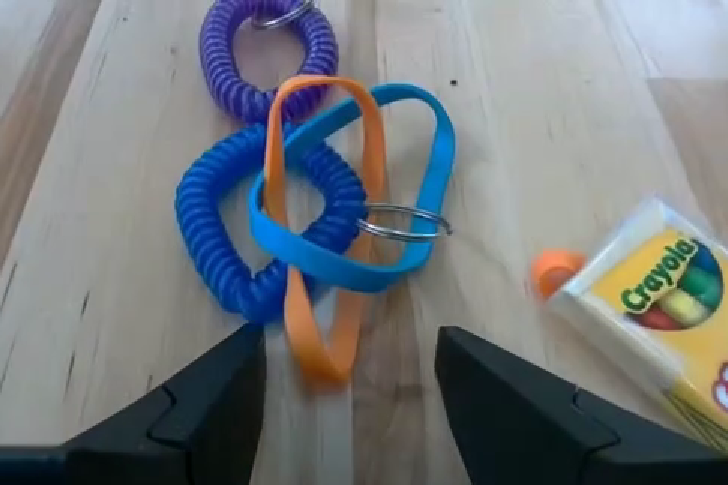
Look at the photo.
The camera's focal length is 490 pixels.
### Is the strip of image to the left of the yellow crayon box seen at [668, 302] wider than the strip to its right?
Yes

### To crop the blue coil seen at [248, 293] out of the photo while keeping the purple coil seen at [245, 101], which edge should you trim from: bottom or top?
Bottom

